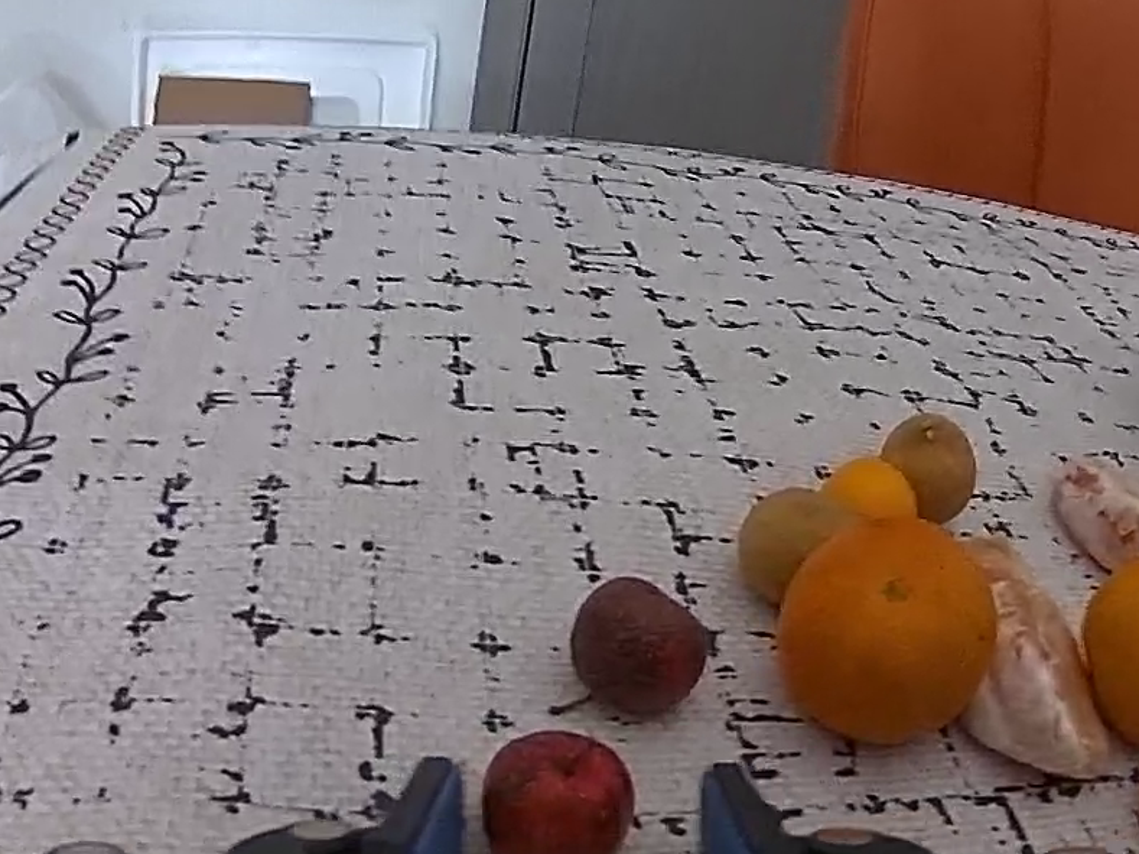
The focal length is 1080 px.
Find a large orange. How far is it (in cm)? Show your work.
Pixel: (889, 622)
Edge pixels: (886, 520), (886, 744)
Size in pixels = 744 - 520 = 224 px
Actual size ≈ 4.1 cm
Distance from the camera = focal length × actual size / size in pixels = 1080 × 4.1 / 224 = 19.8 cm
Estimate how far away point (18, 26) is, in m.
1.380
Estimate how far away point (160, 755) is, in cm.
16.6
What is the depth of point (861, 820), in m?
0.183
